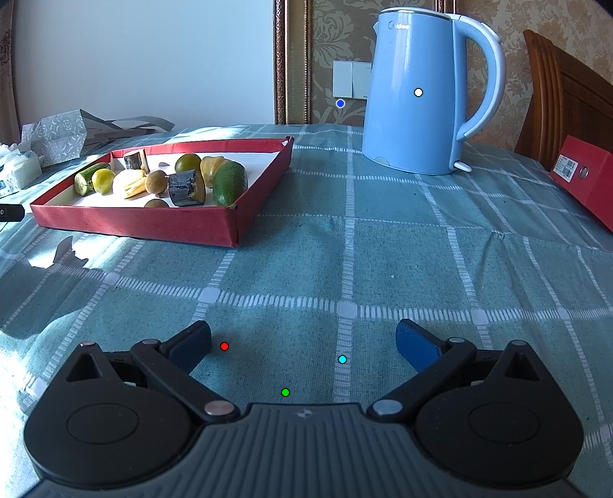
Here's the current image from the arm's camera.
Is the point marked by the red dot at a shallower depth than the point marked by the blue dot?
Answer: Yes.
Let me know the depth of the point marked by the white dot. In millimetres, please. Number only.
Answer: 301
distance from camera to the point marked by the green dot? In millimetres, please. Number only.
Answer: 129
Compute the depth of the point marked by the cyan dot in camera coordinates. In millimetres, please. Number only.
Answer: 144
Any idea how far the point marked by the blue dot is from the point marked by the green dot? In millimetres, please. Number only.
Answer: 633
